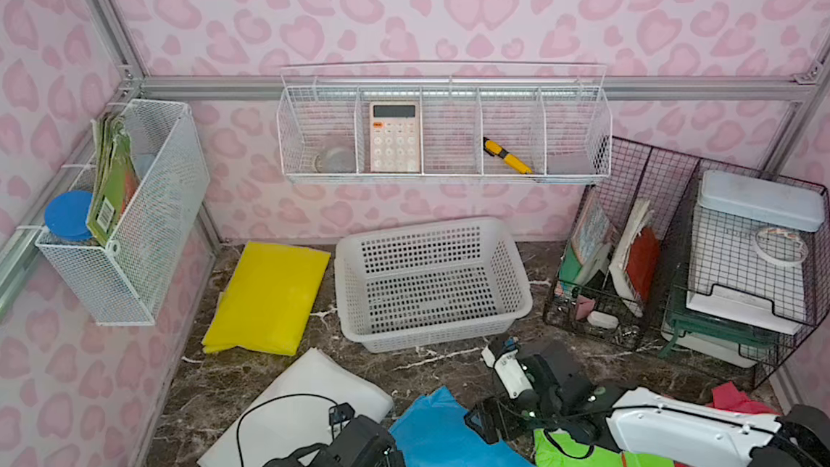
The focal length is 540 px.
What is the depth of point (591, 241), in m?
1.150
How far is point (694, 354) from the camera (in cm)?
103.0
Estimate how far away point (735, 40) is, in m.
0.931
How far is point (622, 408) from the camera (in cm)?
62.0
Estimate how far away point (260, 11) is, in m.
0.886
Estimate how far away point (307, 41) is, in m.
0.932
